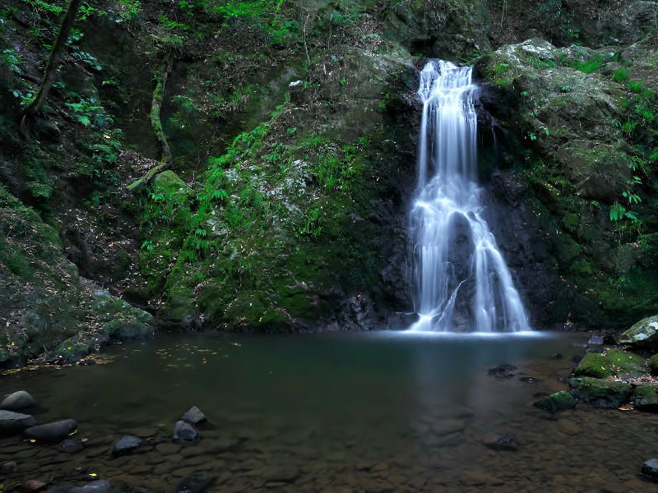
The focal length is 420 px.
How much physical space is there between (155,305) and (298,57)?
11.2 m

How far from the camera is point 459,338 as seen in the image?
374 inches

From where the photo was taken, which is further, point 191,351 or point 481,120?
point 481,120

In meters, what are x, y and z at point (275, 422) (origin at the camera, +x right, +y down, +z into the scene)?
(-0.60, 1.96, 4.65)

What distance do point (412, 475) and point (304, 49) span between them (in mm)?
16257

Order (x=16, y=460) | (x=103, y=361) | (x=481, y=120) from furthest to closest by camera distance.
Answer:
1. (x=481, y=120)
2. (x=103, y=361)
3. (x=16, y=460)

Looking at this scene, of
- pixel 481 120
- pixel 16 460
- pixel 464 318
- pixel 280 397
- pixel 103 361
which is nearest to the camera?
pixel 16 460

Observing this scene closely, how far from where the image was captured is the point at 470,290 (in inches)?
427

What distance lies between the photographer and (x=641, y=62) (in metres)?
13.7

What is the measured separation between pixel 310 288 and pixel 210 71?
9.89m

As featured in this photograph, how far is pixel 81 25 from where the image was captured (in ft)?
45.4

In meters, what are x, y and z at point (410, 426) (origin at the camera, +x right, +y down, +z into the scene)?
(0.91, 2.00, 4.58)

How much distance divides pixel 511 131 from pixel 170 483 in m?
12.6

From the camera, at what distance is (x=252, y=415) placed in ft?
16.0

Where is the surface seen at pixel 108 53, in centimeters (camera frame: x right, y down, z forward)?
(-734, -644, 1408)

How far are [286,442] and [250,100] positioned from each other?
42.9 feet

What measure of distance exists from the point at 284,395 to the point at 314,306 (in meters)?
4.49

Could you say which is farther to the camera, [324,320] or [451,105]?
[451,105]

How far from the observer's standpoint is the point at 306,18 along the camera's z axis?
16.9 m

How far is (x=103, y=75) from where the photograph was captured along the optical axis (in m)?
13.5

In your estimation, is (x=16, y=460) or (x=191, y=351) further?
(x=191, y=351)

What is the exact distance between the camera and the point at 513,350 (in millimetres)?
8171

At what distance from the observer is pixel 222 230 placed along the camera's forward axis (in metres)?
11.1
